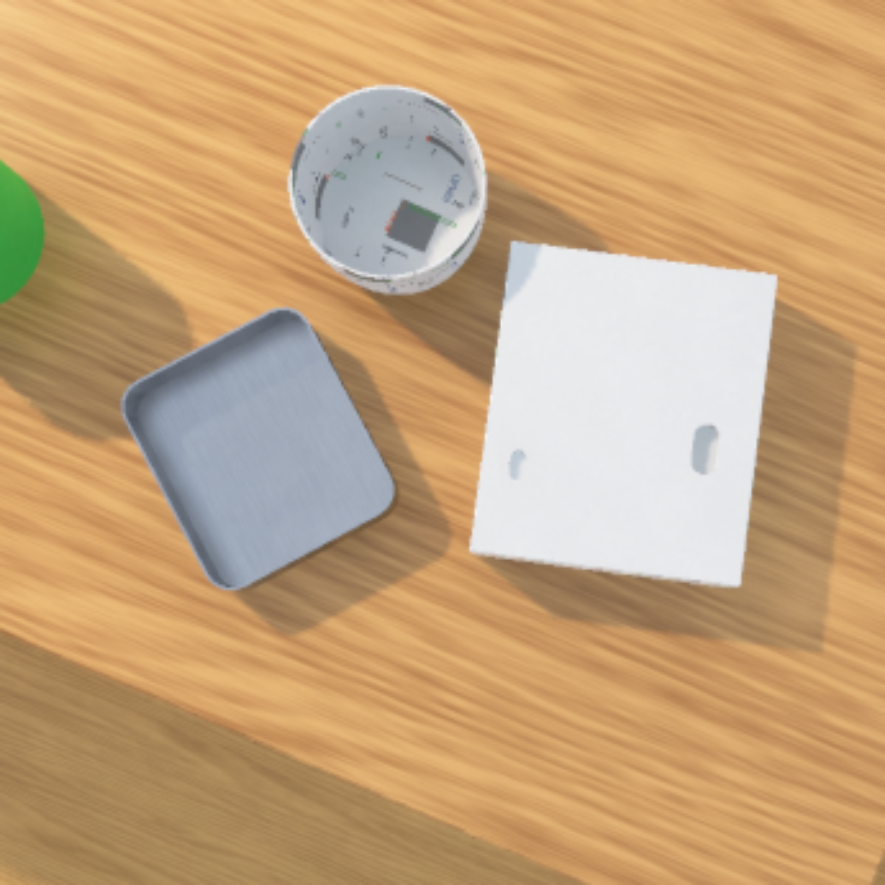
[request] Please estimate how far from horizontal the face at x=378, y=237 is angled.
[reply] 0°
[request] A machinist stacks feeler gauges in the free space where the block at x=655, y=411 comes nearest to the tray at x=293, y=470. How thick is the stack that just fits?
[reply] 2 inches
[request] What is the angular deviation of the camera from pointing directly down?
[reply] 8°
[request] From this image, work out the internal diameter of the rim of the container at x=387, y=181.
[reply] 4 inches
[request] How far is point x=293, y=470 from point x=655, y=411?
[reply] 8 inches
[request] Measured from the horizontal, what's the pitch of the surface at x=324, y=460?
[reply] 0°
